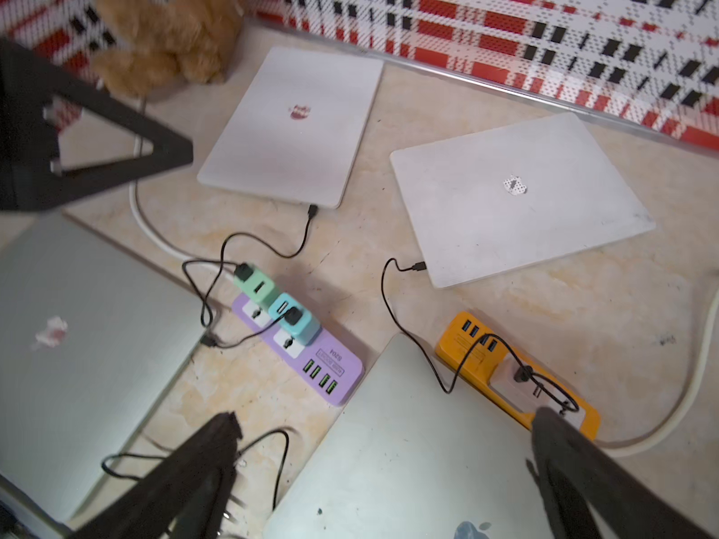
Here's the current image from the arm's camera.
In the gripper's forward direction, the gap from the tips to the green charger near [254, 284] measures 19 centimeters.
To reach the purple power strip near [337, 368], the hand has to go left.
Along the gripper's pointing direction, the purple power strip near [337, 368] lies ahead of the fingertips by 17 centimeters.
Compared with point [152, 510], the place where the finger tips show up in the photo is higher.
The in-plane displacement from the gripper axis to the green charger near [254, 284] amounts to 12 centimeters to the left and 6 centimeters down.
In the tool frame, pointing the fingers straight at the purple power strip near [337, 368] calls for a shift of 4 centimeters to the left and 14 centimeters down.
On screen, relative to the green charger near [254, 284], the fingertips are lower.
